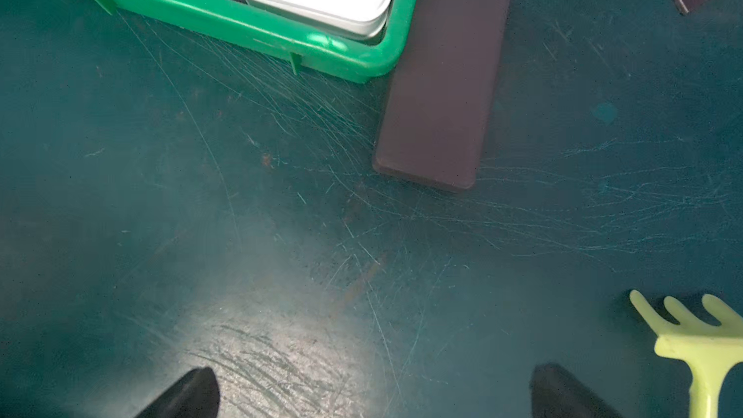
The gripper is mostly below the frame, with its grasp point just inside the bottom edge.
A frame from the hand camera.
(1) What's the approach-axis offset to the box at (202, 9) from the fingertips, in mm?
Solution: 130 mm
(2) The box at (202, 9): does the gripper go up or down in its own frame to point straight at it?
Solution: up
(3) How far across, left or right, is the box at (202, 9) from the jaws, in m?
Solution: 0.086 m to the left
